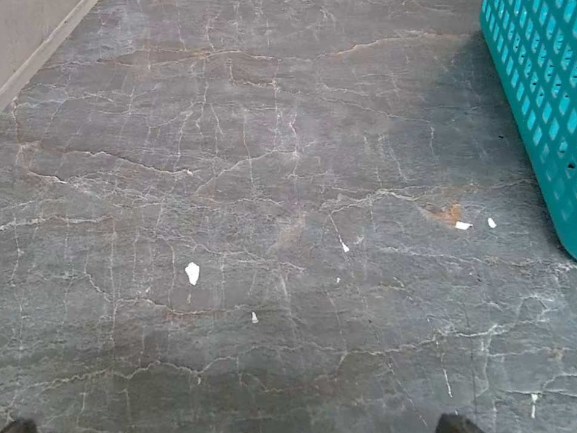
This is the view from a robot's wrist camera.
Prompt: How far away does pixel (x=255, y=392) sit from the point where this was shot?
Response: 15.0 centimetres

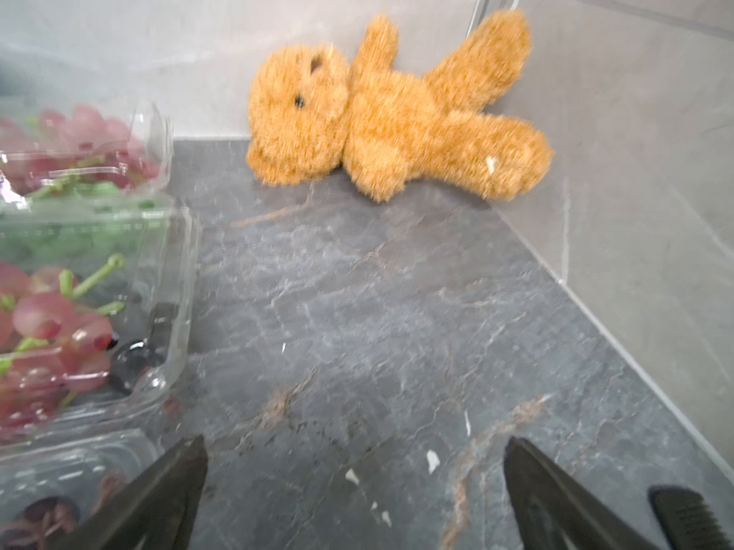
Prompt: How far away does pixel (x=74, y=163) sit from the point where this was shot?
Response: 19.8 centimetres

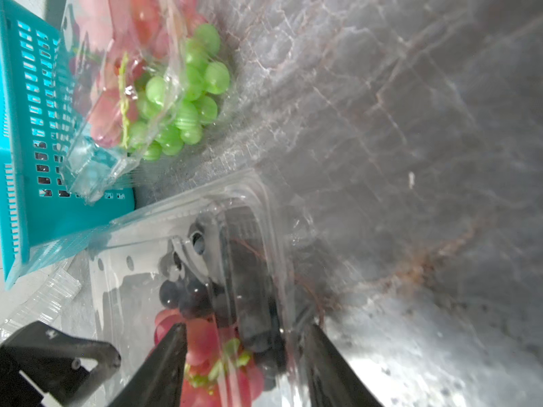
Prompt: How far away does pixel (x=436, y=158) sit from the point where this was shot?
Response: 10.4 centimetres

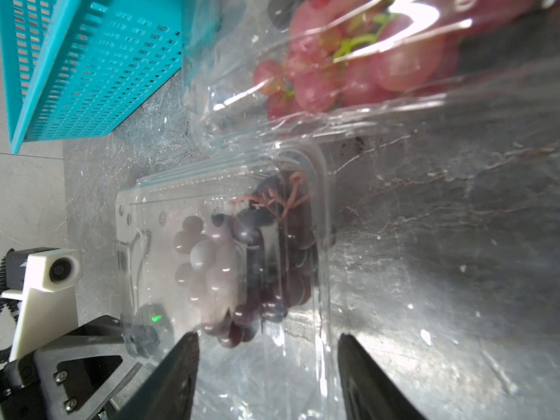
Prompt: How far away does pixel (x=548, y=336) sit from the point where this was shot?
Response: 10.0 centimetres

